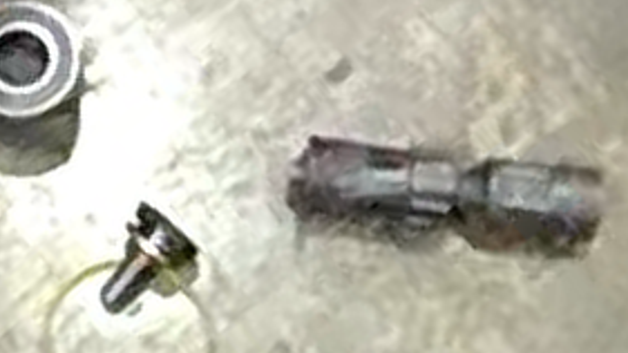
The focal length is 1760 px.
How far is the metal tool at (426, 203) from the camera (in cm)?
46.9
